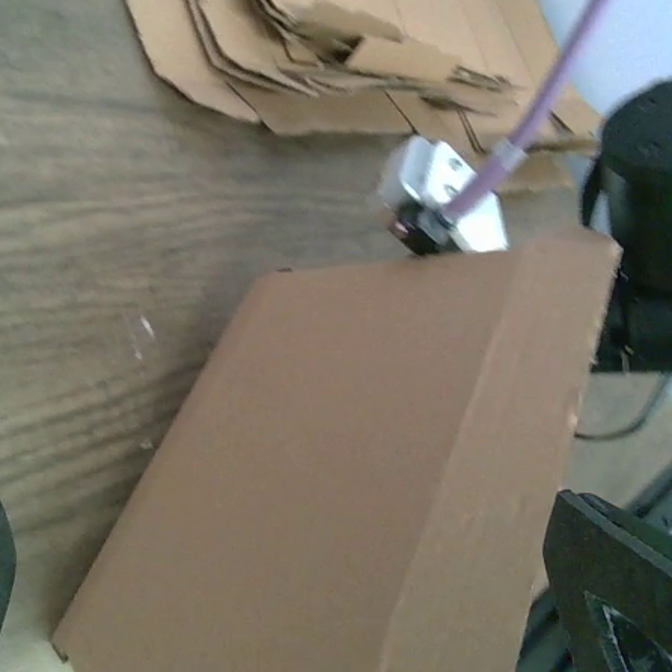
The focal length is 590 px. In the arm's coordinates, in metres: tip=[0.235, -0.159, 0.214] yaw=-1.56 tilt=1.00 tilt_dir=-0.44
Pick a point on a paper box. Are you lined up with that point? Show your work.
Paper box: pixel (338, 510)
Spot straight below the gripper: (14, 563)
Error right in the picture ≈ 0.074 m
Error up in the picture ≈ 0.014 m
Picture right, in the arm's axes = (cos(yaw), sin(yaw)) = (cos(-1.56), sin(-1.56)) = (0.011, -1.000)
Picture up, in the arm's axes = (-sin(yaw), cos(yaw)) = (1.000, 0.011)
Move = error right × picture right + error up × picture up = 0.074 × (0.011, -1.000) + 0.014 × (1.000, 0.011) = (0.015, -0.074) m
New position = tip + move = (0.235, -0.159) + (0.015, -0.074) = (0.250, -0.233) m
Distance to move = √(0.015² + (-0.074)²) = 0.076 m
Lined up (within 0.02 m)? 0.076 ≥ 0.02, so no
